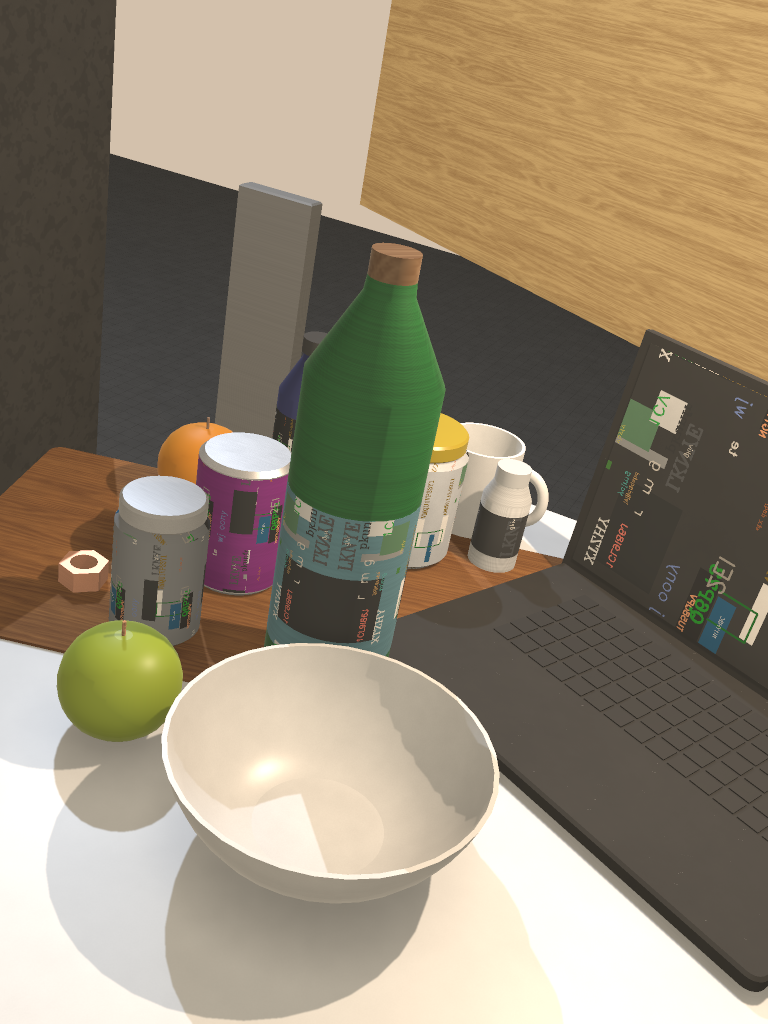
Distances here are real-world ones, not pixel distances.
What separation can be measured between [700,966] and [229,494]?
43.9cm

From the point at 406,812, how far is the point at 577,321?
4.341 meters

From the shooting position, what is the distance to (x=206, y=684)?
0.633m

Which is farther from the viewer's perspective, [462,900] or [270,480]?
[270,480]

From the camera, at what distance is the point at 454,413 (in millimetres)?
3564

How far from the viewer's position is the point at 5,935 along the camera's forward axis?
530mm

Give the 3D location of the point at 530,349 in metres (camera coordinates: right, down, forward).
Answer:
(0.600, -0.666, 4.300)

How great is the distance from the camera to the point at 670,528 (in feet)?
2.785

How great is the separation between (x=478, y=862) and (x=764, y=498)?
1.161ft

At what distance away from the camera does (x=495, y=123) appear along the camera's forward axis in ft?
16.686

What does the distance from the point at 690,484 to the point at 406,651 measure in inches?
10.38

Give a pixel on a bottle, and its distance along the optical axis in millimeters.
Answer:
(502,517), 897 millimeters

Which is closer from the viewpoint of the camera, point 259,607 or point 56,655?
point 56,655

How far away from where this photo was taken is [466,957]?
566mm

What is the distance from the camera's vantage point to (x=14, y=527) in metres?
0.855

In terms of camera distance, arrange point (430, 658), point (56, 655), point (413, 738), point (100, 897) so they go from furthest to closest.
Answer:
1. point (430, 658)
2. point (56, 655)
3. point (413, 738)
4. point (100, 897)

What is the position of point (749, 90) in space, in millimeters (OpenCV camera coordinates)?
(1382, -1593, 3969)

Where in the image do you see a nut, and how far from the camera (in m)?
[83,571], 0.787 m

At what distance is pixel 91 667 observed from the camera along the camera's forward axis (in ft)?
2.058
